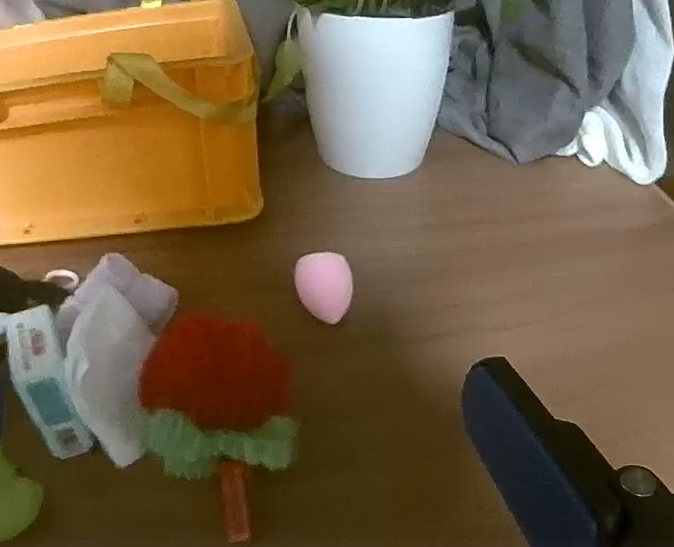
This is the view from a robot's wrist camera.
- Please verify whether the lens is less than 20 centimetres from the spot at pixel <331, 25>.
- No
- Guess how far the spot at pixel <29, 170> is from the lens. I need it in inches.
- 14.8 inches
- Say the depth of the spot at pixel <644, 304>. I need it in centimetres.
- 39.3 centimetres
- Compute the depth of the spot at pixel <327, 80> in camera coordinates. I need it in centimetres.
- 44.7 centimetres
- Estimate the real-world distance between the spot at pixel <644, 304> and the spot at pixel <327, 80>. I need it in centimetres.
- 31.5 centimetres
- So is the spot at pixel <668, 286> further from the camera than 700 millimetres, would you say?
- No
